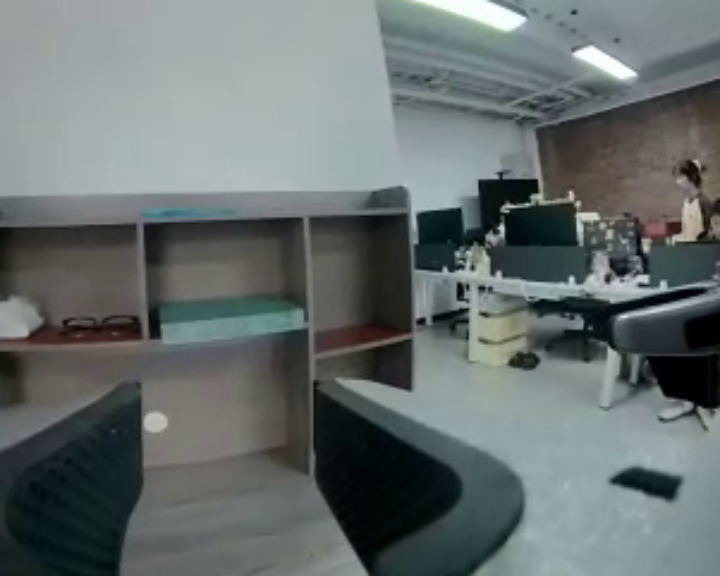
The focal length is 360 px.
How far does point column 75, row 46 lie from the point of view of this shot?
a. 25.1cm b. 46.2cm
b
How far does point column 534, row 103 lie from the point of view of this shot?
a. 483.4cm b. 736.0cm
a
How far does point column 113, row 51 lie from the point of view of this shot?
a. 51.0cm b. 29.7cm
a
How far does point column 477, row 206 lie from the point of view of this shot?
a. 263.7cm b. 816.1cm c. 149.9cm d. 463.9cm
d
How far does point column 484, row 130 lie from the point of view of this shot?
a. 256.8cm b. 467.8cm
b
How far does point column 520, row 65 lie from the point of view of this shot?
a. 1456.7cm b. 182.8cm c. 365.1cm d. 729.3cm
c
